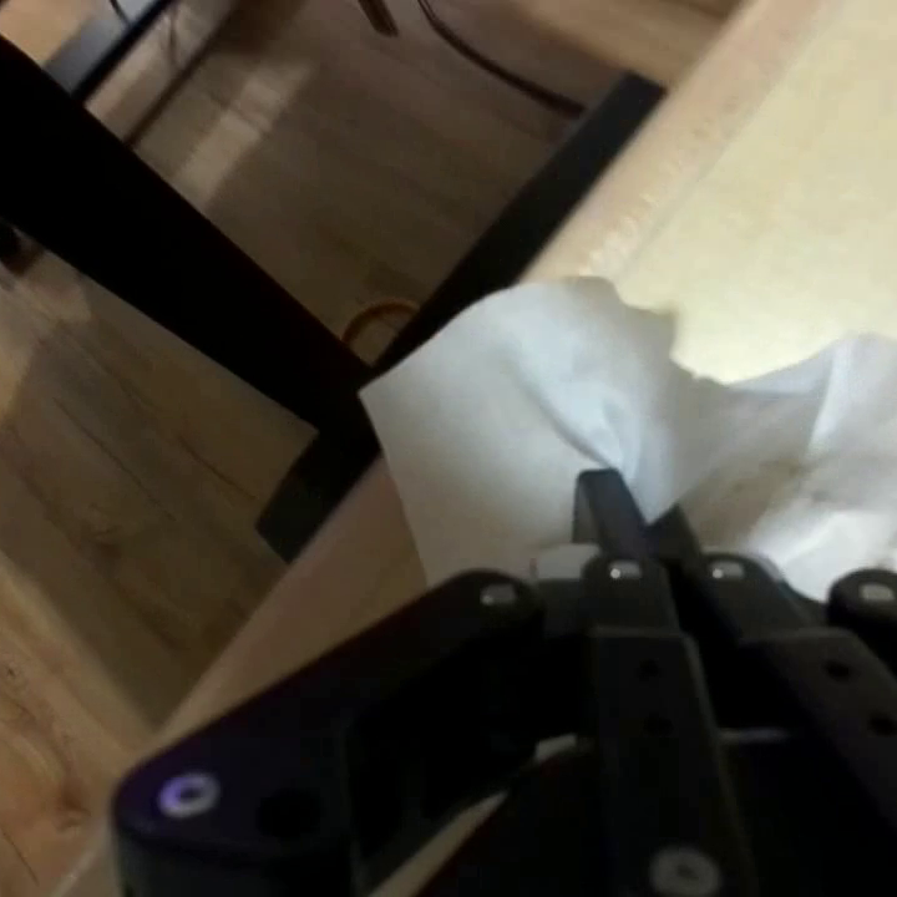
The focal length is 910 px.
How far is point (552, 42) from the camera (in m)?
1.17
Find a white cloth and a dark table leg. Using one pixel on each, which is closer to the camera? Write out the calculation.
White cloth: at (850, 462), depth ≈ 16.2 cm
Dark table leg: at (46, 166), depth ≈ 52.0 cm
Compare the depths: 16.2 < 52.0
Closer: white cloth
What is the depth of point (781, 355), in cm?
18.2
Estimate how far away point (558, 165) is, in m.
1.03
